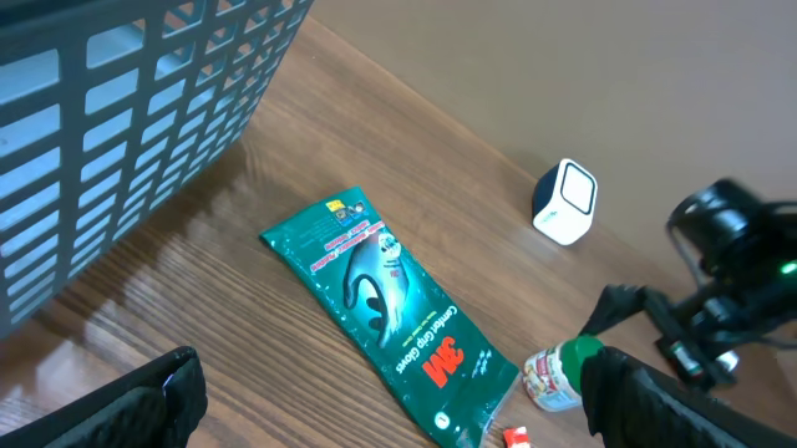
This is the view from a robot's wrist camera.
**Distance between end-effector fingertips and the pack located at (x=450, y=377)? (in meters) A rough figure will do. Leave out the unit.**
0.34

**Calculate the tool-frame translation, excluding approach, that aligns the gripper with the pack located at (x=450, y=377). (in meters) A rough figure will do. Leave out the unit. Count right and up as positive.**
(+0.05, -0.25)

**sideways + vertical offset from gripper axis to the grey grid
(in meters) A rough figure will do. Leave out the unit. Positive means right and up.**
(-0.15, +0.01)

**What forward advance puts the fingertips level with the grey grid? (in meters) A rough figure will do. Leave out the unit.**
0.12

